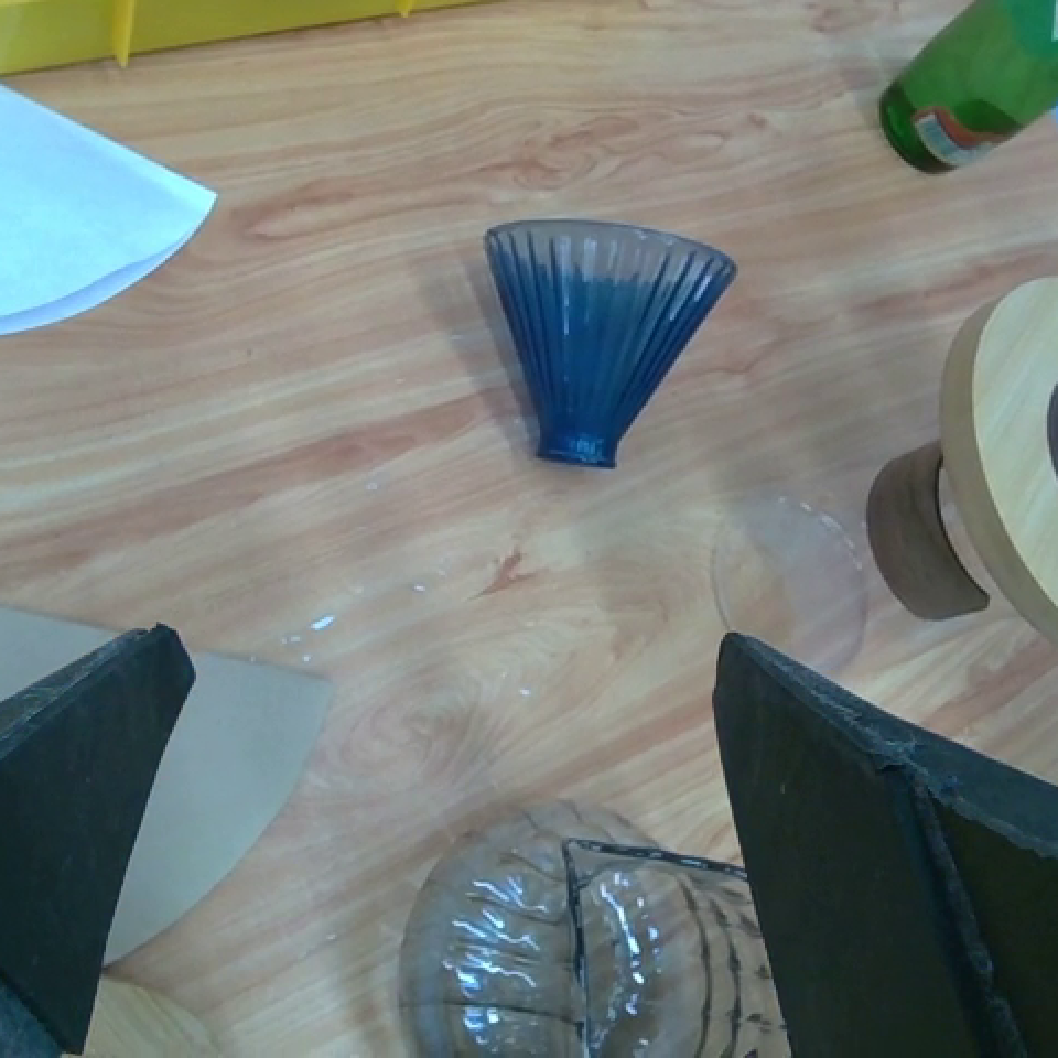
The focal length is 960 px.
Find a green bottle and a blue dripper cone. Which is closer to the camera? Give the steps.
Green bottle: pixel (1023, 49), depth ≈ 45.4 cm
Blue dripper cone: pixel (607, 287), depth ≈ 33.1 cm
Compare the depths: 33.1 < 45.4
Closer to the camera: blue dripper cone
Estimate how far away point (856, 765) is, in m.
0.098
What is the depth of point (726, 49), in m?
0.492
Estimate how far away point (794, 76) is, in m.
0.508
